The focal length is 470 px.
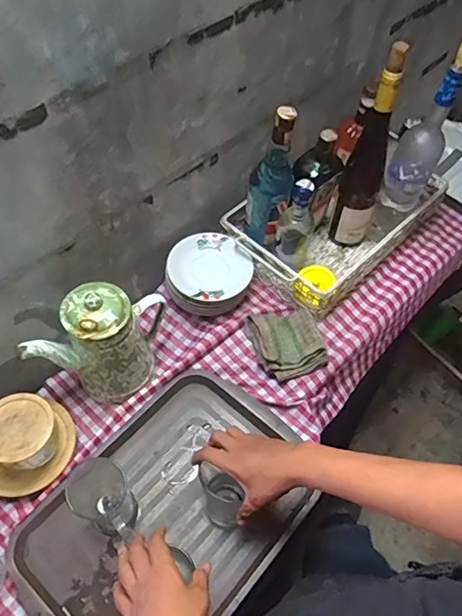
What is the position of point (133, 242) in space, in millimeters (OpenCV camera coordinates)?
(-163, -106, 784)

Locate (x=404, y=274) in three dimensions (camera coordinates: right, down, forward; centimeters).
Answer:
(34.5, -6.3, 94.1)

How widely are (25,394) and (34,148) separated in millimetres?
336

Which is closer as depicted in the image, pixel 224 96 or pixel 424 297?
pixel 224 96

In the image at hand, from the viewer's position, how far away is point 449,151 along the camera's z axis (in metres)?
1.424

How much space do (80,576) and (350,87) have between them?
101.2 cm

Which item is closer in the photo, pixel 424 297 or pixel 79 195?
pixel 79 195

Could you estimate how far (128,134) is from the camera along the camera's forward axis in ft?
2.120

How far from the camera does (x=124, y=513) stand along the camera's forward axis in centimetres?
66.6

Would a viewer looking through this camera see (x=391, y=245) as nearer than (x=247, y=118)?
No

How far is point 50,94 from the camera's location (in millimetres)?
528

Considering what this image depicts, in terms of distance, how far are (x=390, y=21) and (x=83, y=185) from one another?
763 millimetres

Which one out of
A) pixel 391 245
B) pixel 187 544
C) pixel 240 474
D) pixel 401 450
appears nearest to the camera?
pixel 240 474

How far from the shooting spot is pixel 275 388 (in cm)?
79.0

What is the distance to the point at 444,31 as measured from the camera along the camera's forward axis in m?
1.202

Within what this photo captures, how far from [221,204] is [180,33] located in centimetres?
31.4

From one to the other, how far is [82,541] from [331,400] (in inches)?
18.82

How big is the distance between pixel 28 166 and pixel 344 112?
71.1 centimetres

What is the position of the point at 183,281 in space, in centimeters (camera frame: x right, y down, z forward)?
(-8.4, -4.3, 82.2)

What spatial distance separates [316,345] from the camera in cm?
79.2

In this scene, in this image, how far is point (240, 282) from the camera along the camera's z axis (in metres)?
0.824

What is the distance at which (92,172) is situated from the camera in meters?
0.634

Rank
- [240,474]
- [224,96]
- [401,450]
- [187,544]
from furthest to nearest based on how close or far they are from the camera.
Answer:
[401,450]
[224,96]
[187,544]
[240,474]
